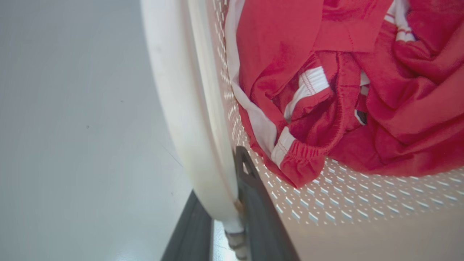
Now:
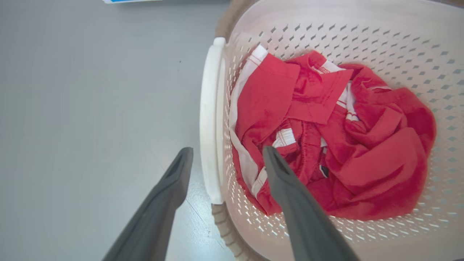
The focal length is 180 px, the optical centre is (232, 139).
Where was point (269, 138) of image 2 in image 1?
[288, 86]
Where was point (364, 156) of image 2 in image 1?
[431, 93]
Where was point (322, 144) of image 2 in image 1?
[362, 82]
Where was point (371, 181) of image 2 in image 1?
[432, 126]
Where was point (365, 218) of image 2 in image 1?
[421, 174]
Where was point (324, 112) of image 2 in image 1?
[369, 34]
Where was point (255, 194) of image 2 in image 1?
[277, 163]
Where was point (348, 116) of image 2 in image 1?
[400, 36]
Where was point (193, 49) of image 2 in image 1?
out of view
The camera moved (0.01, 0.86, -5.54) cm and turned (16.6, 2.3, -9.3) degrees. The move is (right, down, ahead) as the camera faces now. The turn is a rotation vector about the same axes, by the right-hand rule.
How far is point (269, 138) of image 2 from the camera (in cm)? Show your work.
In image 1: (288, 86)
Lens distortion: small
Without the rotation = (288, 86) rotated by (-16.6, -2.3, 9.3) degrees = (282, 148)
Shift in x = 282 − 269 = 13 px
Pixels from centre = 282 − 232 = 50 px
Depth = (focal length × move right − pixels from centre × move ahead) / shift = (180 × 0.01 − 50 × (-5.54)) / 13 = (1.8 − (-277)) / 13 = 278.8 / 13 = 21.4 cm
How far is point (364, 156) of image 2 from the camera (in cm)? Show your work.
In image 1: (431, 93)
Lens distortion: too large to triangulate
Estimated depth ≈ 18.7 cm
